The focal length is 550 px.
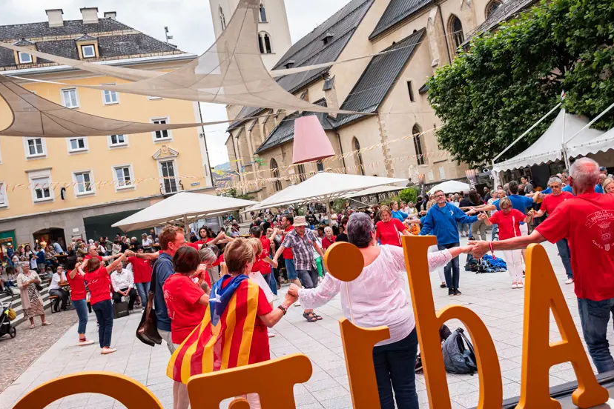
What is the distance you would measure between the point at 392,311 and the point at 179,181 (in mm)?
35590

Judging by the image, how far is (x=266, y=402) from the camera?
2.84 meters

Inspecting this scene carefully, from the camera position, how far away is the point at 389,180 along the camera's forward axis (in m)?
15.3

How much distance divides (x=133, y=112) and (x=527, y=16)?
24.6 meters

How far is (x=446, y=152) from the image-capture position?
37.2 meters

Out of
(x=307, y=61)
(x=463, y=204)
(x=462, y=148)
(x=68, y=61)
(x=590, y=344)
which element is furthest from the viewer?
(x=307, y=61)

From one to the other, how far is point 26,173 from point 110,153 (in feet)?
17.2

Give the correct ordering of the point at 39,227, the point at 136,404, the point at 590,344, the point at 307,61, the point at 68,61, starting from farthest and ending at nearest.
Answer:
the point at 307,61 > the point at 39,227 > the point at 68,61 > the point at 590,344 > the point at 136,404

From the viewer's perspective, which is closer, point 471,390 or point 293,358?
point 293,358

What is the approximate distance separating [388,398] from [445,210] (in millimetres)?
6658

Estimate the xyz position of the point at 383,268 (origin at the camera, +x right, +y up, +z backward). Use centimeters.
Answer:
(50, -41, -357)

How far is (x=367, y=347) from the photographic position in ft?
9.85

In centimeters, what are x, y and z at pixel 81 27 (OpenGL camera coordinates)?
(-1685, 1326, -4188)

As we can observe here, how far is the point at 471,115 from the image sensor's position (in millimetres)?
24075

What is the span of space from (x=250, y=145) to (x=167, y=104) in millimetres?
22907

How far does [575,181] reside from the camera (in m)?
3.88

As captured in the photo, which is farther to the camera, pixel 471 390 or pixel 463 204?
pixel 463 204

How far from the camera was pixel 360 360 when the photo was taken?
2969 mm

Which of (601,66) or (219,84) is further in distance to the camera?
(601,66)

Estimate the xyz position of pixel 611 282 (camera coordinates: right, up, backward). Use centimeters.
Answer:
(205, -53, -369)

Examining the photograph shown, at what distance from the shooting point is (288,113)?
52.8 m

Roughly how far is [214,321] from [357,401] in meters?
1.15

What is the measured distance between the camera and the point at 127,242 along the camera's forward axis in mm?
20734
